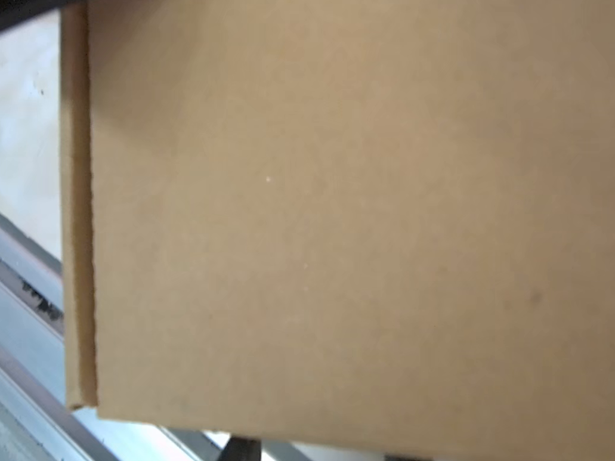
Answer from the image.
Input: Which way is the cardboard located at 492,163 from the fingertips, left or right, and how far (centimeters)? Answer in a sentence.
Output: To line the gripper up with the cardboard located at 492,163, it needs to move 2.8 cm to the right.
